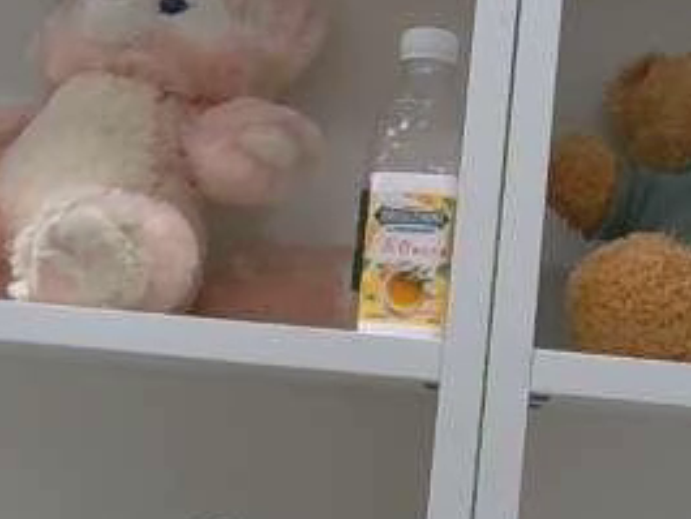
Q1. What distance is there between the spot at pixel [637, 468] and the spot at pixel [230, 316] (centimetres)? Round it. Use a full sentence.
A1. distance from the spot at pixel [637, 468] to the spot at pixel [230, 316] is roughly 27 cm

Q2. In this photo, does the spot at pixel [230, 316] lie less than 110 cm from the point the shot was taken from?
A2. Yes.

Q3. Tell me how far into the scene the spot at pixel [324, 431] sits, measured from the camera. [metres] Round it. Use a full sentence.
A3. The distance from the camera to the spot at pixel [324, 431] is 0.67 m.

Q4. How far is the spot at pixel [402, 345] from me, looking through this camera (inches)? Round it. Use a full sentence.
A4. From the viewpoint of this photo, the spot at pixel [402, 345] is 17 in away.

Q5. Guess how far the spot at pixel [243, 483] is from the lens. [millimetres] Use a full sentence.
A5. The distance from the camera to the spot at pixel [243, 483] is 678 mm.

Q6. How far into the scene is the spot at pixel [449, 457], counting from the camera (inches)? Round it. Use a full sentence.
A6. The range from the camera to the spot at pixel [449, 457] is 17 in.

